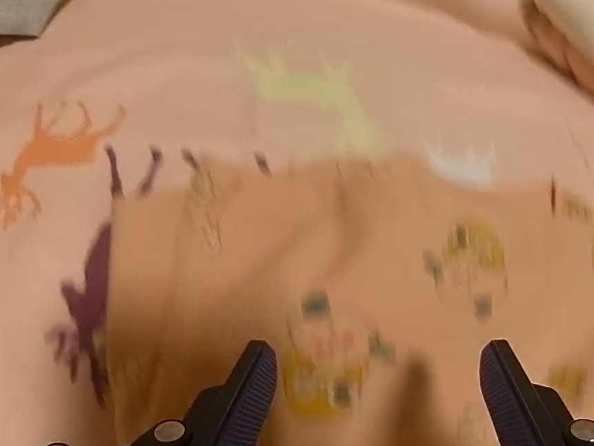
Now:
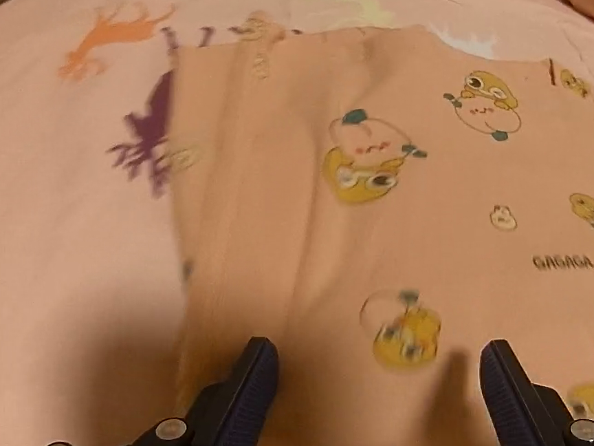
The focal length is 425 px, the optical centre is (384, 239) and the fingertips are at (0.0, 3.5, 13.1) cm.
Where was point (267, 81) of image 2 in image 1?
[218, 258]
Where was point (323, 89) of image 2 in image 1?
[286, 257]
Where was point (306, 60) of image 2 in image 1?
[268, 213]
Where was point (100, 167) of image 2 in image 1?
[39, 358]
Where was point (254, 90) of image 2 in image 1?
[202, 271]
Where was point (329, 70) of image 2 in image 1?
[295, 227]
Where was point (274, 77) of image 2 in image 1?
[227, 250]
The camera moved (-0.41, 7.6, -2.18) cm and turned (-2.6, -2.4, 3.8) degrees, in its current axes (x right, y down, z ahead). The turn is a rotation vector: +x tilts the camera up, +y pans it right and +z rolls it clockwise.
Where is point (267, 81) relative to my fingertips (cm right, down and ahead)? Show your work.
Match in image 1: (218, 258)
Lens distortion: too large to triangulate
Depth by eye ≈ 17.7 cm
Right of the camera ≈ -5.3 cm
Down from the camera ≈ -7.1 cm
From the fingertips = (right, down, depth) - fingertips = (-5.3, -7.1, 17.7) - (0.0, 3.5, 13.1) = (-5.3, -10.6, 4.6) cm
Between the fingers? no
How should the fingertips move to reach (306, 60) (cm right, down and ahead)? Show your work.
Match in image 1: (268, 213)
Lens distortion: too large to triangulate
Depth by eye ≈ 19.0 cm
Right of the camera ≈ -3.8 cm
Down from the camera ≈ -8.7 cm
From the fingertips = (right, down, depth) - fingertips = (-3.8, -8.7, 19.0) - (0.0, 3.5, 13.1) = (-3.8, -12.2, 5.9) cm
Between the fingers? no
